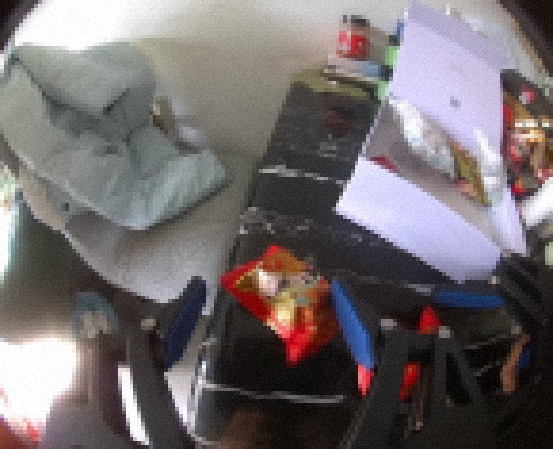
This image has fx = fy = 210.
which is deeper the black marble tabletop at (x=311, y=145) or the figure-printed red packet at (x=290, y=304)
The black marble tabletop.

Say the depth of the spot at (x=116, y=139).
41.9 cm.

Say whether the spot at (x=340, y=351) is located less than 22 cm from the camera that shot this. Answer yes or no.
Yes.

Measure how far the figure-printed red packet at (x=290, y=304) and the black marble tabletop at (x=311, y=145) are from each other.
18.5 cm.

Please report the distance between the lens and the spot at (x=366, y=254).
15.3 cm.

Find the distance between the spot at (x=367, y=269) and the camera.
14.6 cm.

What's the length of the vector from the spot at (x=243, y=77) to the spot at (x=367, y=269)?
56.0 cm.

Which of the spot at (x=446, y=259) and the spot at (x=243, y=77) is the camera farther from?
The spot at (x=243, y=77).

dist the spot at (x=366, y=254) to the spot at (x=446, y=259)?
7.7 cm.

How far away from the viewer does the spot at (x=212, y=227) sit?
50.1 cm.

